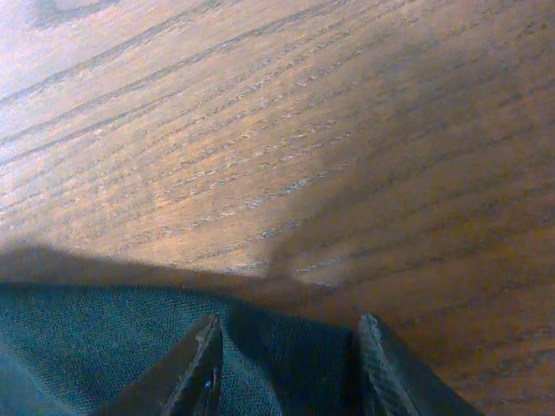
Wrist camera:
Input: Along the viewing direction, how far away is the point at (167, 294)? Roughly is fine. Tell me briefly.
Output: About 5 inches.
Input: 8 inches — is the point at (227, 274) closer than that to the camera? True or false?
Output: True.
Input: Quick one: the point at (298, 335) or the point at (134, 261), which is farther out from the camera? Tell me briefly.
Output: It's the point at (134, 261).
